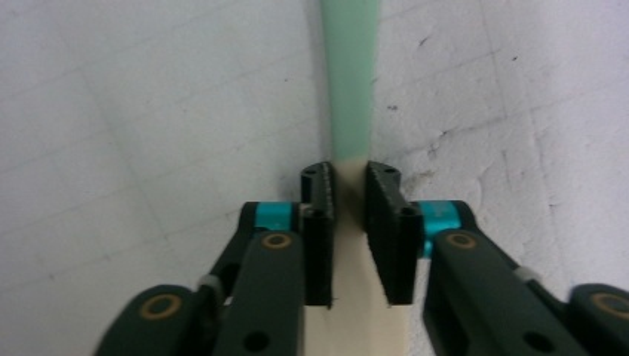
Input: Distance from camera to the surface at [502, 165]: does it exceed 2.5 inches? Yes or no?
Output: yes
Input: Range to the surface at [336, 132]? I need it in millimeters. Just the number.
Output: 97
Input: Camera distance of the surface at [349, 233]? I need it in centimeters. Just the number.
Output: 9.5
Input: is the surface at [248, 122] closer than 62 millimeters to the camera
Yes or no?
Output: no
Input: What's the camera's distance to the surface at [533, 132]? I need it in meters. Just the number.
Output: 0.099
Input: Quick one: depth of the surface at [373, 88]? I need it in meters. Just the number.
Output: 0.097
